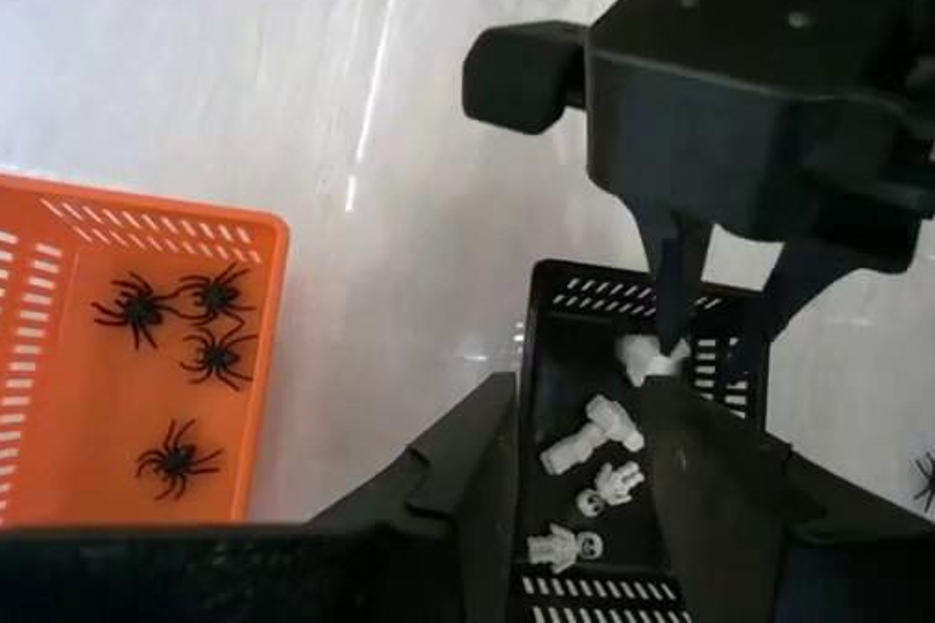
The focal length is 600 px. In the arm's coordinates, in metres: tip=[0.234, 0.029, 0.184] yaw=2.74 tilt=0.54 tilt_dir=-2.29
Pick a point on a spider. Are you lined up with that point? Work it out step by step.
Spider: at (172, 459)
Where the gripper would land: (481, 397)
Gap right in the image ≈ -0.135 m
Gap up in the image ≈ -0.026 m
Image right, in the arm's axes = (cos(yaw), sin(yaw)) = (cos(2.74), sin(2.74)) = (-0.920, 0.391)
Image up, in the arm's axes = (-sin(yaw), cos(yaw)) = (-0.391, -0.920)
Move = gap right × image right + gap up × image up = -0.135 × (-0.920, 0.391) + (-0.026) × (-0.391, -0.920) = (0.134, -0.029) m
New position = tip + move = (0.234, 0.029) + (0.134, -0.029) = (0.368, 0.000) m
Distance to move = √(0.134² + (-0.029)²) = 0.137 m
Lined up (within 0.02 m)? 0.137 ≥ 0.02, so no
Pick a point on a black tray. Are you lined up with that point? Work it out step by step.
Black tray: at (590, 305)
Where the gripper would land: (481, 397)
Gap right in the image ≈ 0.053 m
Gap up in the image ≈ 0.044 m
Image right, in the arm's axes = (cos(yaw), sin(yaw)) = (cos(2.74), sin(2.74)) = (-0.920, 0.391)
Image up, in the arm's axes = (-sin(yaw), cos(yaw)) = (-0.391, -0.920)
Move = gap right × image right + gap up × image up = 0.053 × (-0.920, 0.391) + 0.044 × (-0.391, -0.920) = (-0.066, -0.020) m
New position = tip + move = (0.234, 0.029) + (-0.066, -0.020) = (0.168, 0.009) m
Distance to move = √((-0.066)² + (-0.020)²) = 0.069 m
Lined up (within 0.02 m)? 0.069 ≥ 0.02, so no
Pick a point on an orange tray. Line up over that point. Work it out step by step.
Orange tray: at (56, 402)
Where the gripper would land: (481, 397)
Gap right in the image ≈ -0.182 m
Gap up in the image ≈ 0.000 m
Image right, in the arm's axes = (cos(yaw), sin(yaw)) = (cos(2.74), sin(2.74)) = (-0.920, 0.391)
Image up, in the arm's axes = (-sin(yaw), cos(yaw)) = (-0.391, -0.920)
Move = gap right × image right + gap up × image up = -0.182 × (-0.920, 0.391) + 0.000 × (-0.391, -0.920) = (0.167, -0.071) m
New position = tip + move = (0.234, 0.029) + (0.167, -0.071) = (0.401, -0.042) m
Distance to move = √(0.167² + (-0.071)²) = 0.181 m
Already lined up (within 0.02 m)? 0.181 ≥ 0.02, so no
